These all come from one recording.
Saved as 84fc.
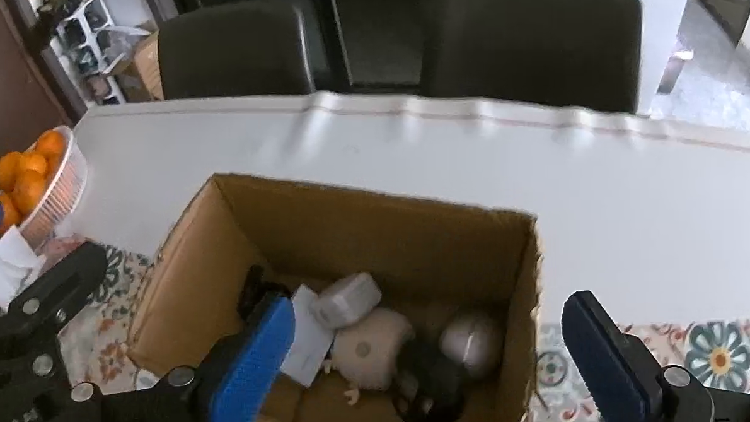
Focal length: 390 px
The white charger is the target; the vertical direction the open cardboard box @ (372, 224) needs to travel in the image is down.
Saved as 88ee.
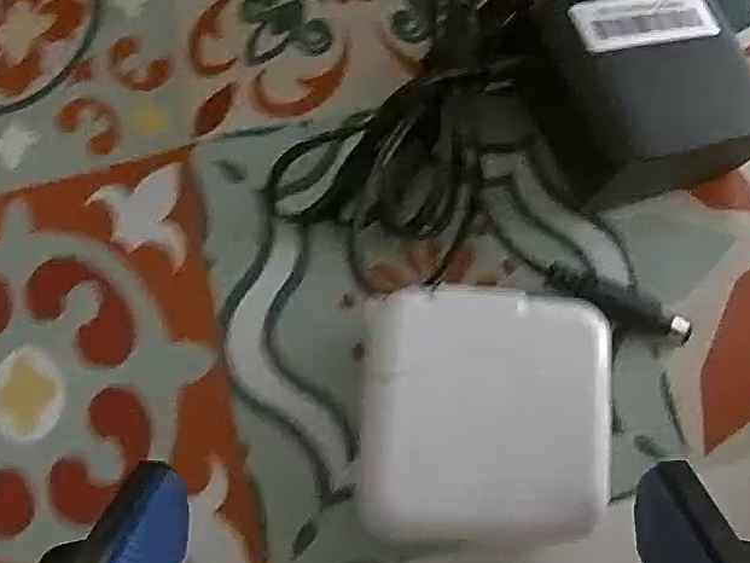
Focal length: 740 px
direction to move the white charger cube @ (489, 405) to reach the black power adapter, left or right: right
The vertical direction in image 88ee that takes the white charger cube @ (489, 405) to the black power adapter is up.
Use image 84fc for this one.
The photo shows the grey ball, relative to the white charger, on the right.
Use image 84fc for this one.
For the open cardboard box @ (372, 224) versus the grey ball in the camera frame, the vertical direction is up.
